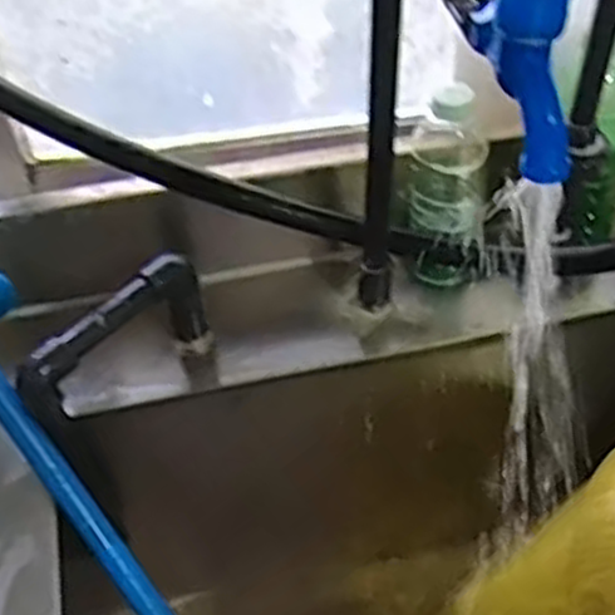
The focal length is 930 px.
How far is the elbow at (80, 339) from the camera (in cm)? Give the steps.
Endpoints: (30, 413), (200, 285)
Actual size ≈ 15.5 cm
Size in pixels = √((200 − 30)² + (413 − 285)²) = 213 px
Distance from the camera = focal length × actual size / size in pixels = 930 × 15.5 / 213 = 67.7 cm
